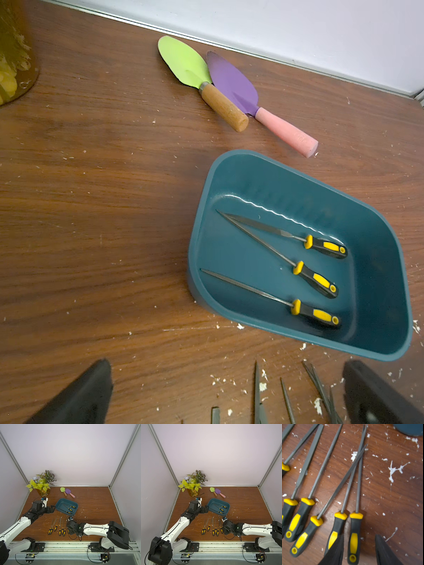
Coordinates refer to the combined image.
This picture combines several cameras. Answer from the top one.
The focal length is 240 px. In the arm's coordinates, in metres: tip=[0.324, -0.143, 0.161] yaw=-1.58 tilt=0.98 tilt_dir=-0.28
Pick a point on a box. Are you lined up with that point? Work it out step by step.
Box: pixel (271, 183)
Spot straight below the gripper: (166, 360)
Offset right in the image ≈ 0.102 m
Offset up in the image ≈ 0.180 m
Image right, in the arm's axes = (cos(yaw), sin(yaw)) = (cos(-1.58), sin(-1.58)) = (-0.009, -1.000)
Image up, in the arm's axes = (-sin(yaw), cos(yaw)) = (1.000, -0.009)
Move = offset right * image right + offset up * image up = 0.102 * (-0.009, -1.000) + 0.180 * (1.000, -0.009) = (0.179, -0.104) m
New position = tip + move = (0.324, -0.143) + (0.179, -0.104) = (0.503, -0.247) m
Distance to move = sqrt(0.179^2 + (-0.104)^2) = 0.207 m
Lined up (within 0.02 m)? 0.207 >= 0.02, so no
